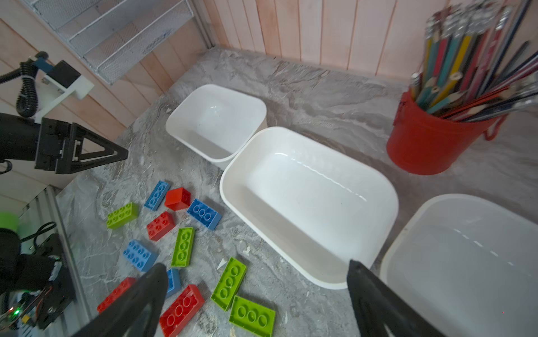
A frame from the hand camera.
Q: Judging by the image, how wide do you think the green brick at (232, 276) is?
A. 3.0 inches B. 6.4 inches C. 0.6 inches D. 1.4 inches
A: D
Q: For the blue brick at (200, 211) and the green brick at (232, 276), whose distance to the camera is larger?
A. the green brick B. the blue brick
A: B
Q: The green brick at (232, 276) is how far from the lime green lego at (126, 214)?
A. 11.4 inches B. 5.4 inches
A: A
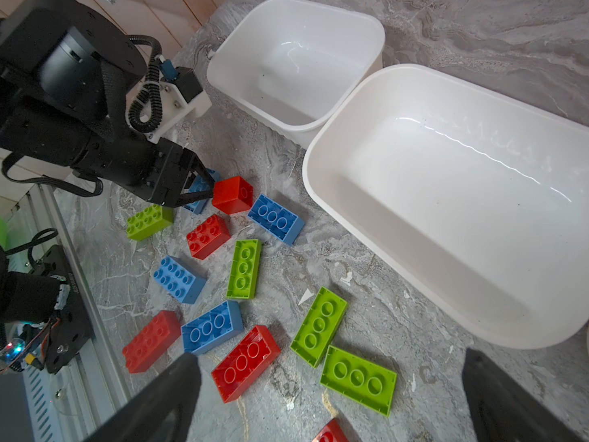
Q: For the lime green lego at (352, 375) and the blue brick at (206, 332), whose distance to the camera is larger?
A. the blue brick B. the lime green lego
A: A
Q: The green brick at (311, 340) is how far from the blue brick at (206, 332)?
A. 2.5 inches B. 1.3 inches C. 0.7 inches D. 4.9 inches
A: D
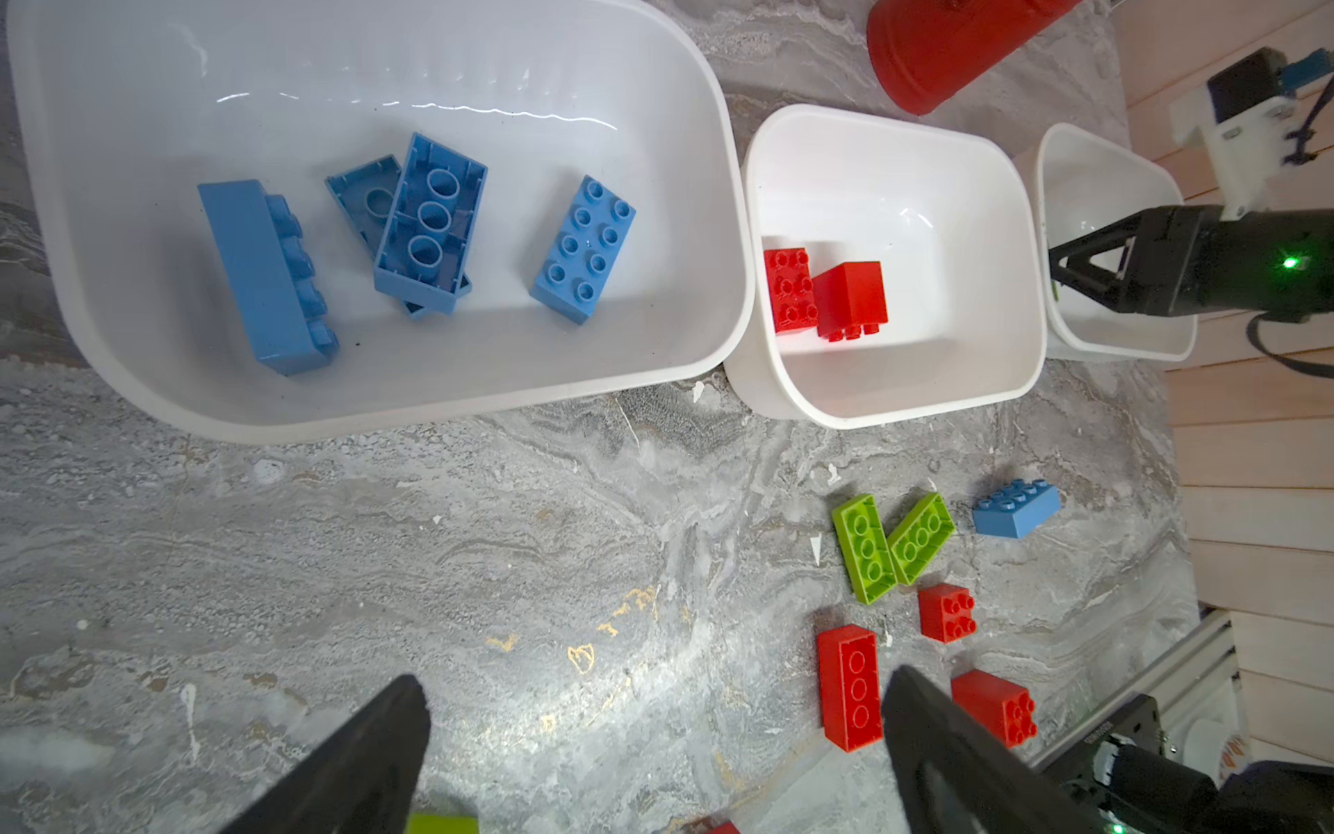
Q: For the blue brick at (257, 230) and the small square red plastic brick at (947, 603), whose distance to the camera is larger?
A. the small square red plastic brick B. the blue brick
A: A
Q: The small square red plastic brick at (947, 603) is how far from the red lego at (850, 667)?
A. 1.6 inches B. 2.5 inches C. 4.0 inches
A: C
